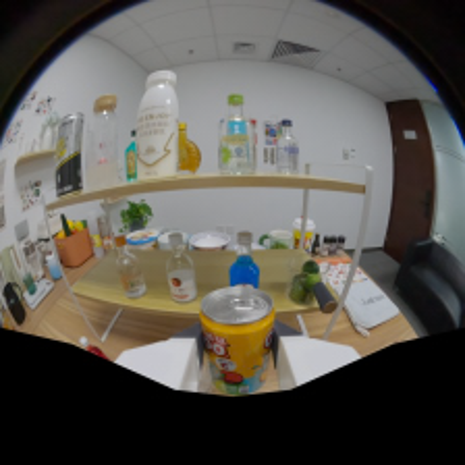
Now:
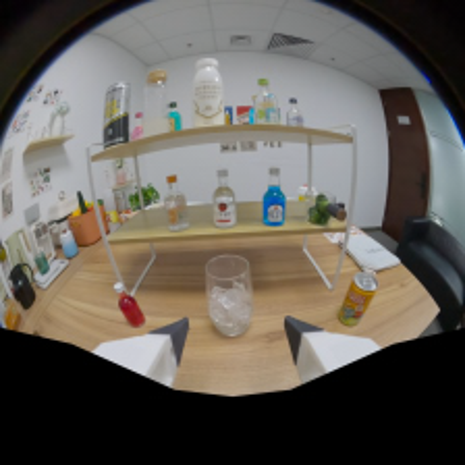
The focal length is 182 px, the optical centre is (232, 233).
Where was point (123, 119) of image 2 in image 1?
[73, 160]
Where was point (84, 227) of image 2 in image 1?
[68, 249]
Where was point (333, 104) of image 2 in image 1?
[338, 119]
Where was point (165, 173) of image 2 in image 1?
hidden
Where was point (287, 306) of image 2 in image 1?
hidden
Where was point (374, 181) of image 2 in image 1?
[378, 200]
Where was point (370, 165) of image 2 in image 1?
[374, 183]
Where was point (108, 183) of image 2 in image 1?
hidden
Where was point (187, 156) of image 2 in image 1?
hidden
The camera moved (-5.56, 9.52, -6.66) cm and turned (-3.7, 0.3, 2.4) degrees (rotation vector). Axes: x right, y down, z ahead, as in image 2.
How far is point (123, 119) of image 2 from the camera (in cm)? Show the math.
In image 1: (73, 160)
Lens distortion: too large to triangulate
Estimated depth: about 22.9 cm
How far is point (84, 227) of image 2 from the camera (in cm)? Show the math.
In image 1: (68, 249)
Lens distortion: too large to triangulate
Estimated depth: about 59.4 cm
